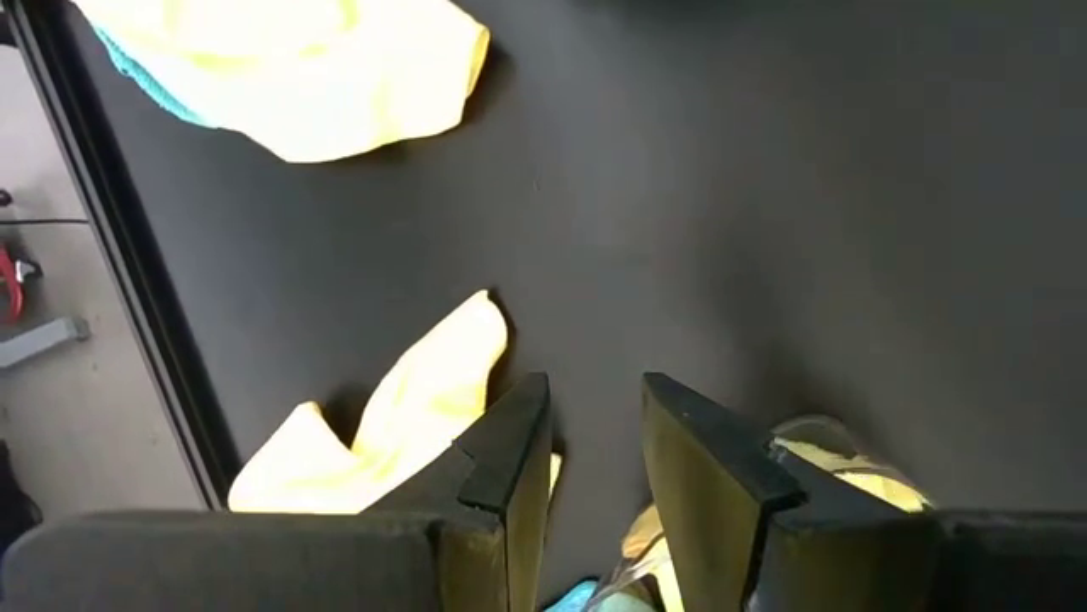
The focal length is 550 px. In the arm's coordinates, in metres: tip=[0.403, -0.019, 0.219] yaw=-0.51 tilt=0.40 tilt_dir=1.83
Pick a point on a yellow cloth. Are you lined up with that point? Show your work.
Yellow cloth: at (315, 476)
Spot straight below the gripper: (673, 320)
Offset right in the picture: about -0.230 m
Offset up in the picture: about -0.107 m
Picture right, in the arm's axes = (cos(yaw), sin(yaw)) = (cos(-0.51), sin(-0.51)) = (0.873, -0.488)
Picture up, in the arm's axes = (-sin(yaw), cos(yaw)) = (0.488, 0.873)
Move = offset right * picture right + offset up * picture up = -0.230 * (0.873, -0.488) + (-0.107) * (0.488, 0.873) = (-0.253, 0.019) m
Goal = tip + move = (0.403, -0.019) + (-0.253, 0.019) = (0.150, 0.000) m
Length of the move = sqrt((-0.253)^2 + 0.019^2) = 0.254 m
Lined up (within 0.02 m)? 0.254 >= 0.02, so no
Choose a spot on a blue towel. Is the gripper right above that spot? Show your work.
Blue towel: at (182, 111)
Spot straight below the gripper: (673, 320)
Offset right in the picture: about -0.332 m
Offset up in the picture: about 0.142 m
Picture right, in the arm's axes = (cos(yaw), sin(yaw)) = (cos(-0.51), sin(-0.51)) = (0.873, -0.488)
Picture up, in the arm's axes = (-sin(yaw), cos(yaw)) = (0.488, 0.873)
Move = offset right * picture right + offset up * picture up = -0.332 * (0.873, -0.488) + 0.142 * (0.488, 0.873) = (-0.221, 0.286) m
Goal = tip + move = (0.403, -0.019) + (-0.221, 0.286) = (0.182, 0.267) m
Length of the move = sqrt((-0.221)^2 + 0.286^2) = 0.361 m
Lined up (within 0.02 m)? 0.361 >= 0.02, so no
